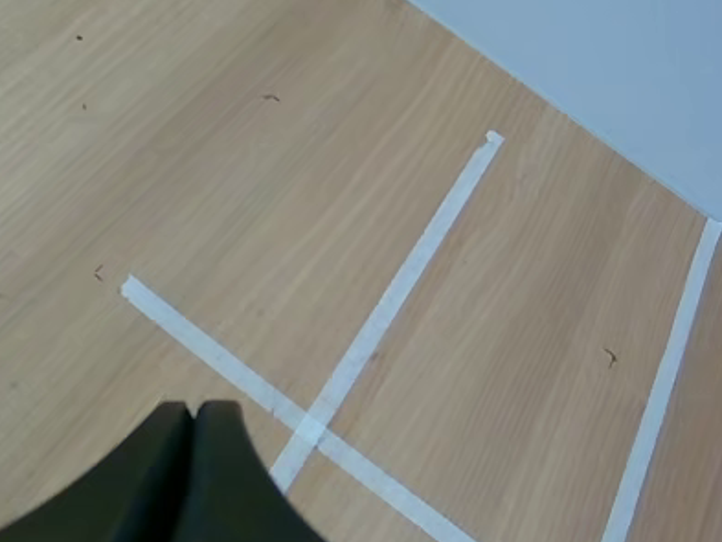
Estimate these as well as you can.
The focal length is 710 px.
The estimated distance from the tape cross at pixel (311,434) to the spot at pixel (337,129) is 18.9 cm.
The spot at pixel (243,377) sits 35.3 cm from the camera.
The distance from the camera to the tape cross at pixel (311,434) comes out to 35.4 cm.
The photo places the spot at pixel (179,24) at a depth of 42.7 cm.
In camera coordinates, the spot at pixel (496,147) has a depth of 48.2 cm.
